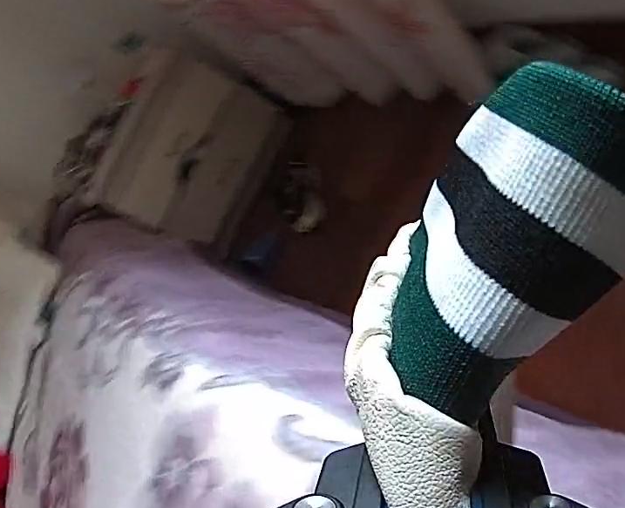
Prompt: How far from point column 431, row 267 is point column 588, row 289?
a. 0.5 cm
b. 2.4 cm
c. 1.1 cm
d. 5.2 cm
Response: b

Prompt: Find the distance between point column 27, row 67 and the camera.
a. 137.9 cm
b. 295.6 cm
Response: a

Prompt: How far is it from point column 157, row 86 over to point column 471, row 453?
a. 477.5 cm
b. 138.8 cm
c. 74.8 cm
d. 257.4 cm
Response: b

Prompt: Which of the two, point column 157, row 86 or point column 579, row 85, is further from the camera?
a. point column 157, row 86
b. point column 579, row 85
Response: a

